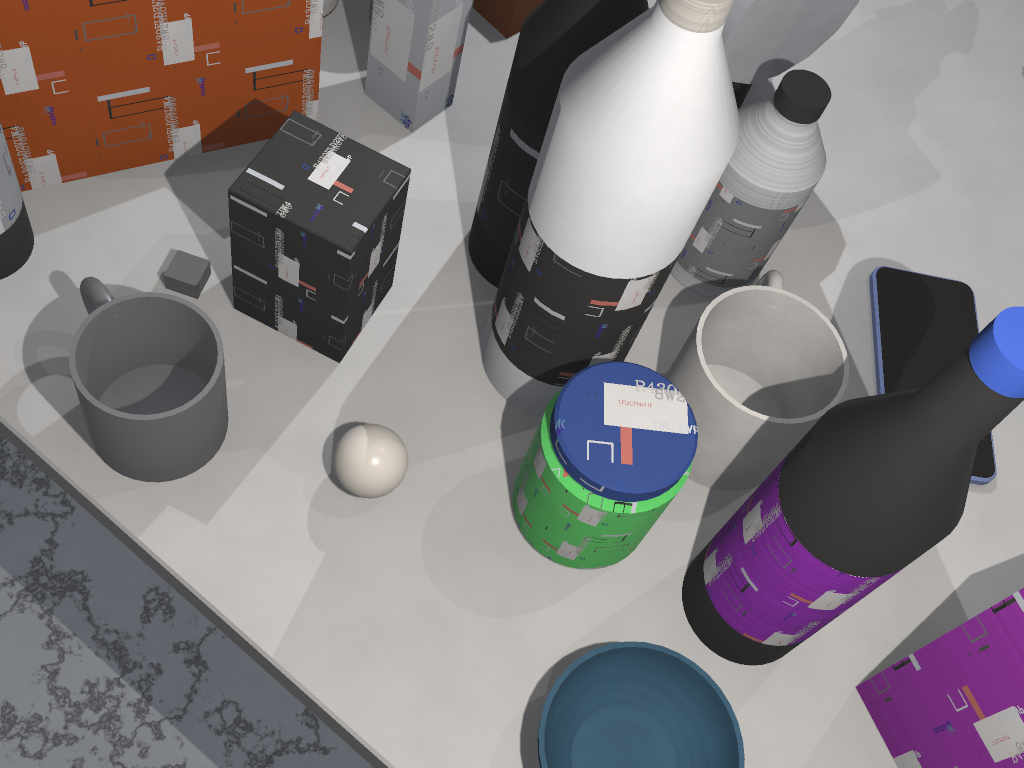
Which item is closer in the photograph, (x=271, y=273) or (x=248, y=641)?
(x=248, y=641)

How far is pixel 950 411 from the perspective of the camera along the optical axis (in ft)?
1.483

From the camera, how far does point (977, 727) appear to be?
574 mm

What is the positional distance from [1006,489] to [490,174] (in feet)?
1.296

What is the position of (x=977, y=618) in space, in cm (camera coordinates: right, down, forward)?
(22.4, 11.3, 55.3)

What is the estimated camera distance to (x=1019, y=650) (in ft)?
1.744

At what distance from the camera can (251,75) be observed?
2.380ft

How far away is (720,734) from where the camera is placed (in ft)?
2.008

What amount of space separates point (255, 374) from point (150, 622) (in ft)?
2.092

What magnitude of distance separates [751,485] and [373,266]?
0.269 m

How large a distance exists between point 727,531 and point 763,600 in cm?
4.4

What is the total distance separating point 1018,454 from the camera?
0.770m

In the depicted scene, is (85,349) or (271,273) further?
(271,273)

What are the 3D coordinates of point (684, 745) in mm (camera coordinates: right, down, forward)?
(94, 197, 625)

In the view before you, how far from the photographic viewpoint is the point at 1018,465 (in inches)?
30.15

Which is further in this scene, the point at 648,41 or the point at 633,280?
the point at 633,280

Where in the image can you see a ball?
(370, 460)

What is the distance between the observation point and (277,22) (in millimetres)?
696
